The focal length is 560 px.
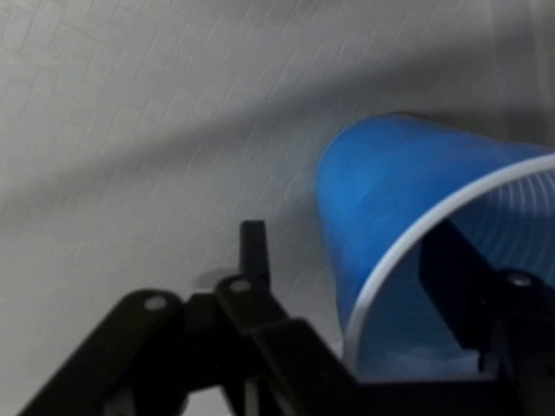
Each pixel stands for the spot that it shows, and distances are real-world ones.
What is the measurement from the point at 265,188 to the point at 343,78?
0.054m

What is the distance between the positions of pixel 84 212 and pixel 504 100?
0.584 ft

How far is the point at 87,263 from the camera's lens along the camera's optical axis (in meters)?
0.232

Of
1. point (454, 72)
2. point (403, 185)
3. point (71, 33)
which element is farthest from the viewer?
point (454, 72)

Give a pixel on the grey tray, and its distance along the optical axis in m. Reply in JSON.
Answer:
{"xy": [56, 102], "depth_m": 0.208}

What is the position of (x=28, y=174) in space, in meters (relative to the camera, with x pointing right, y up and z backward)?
(-0.099, 0.013, -0.216)

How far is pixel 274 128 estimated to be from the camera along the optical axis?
0.733ft

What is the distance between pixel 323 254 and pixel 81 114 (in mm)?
117

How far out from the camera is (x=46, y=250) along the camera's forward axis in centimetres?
22.8

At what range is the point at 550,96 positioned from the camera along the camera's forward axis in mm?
218

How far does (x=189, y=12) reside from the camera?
203 millimetres

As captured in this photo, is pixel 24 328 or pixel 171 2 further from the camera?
pixel 24 328

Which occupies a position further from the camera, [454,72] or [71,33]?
[454,72]

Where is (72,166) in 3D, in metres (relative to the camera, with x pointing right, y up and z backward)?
(-0.082, 0.017, -0.217)

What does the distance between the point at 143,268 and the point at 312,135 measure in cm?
9.1

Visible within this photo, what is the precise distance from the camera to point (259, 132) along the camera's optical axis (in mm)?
223

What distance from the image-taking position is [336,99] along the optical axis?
223 mm

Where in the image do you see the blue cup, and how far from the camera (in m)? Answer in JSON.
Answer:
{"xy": [400, 192], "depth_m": 0.139}

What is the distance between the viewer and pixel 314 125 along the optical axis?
8.87 inches
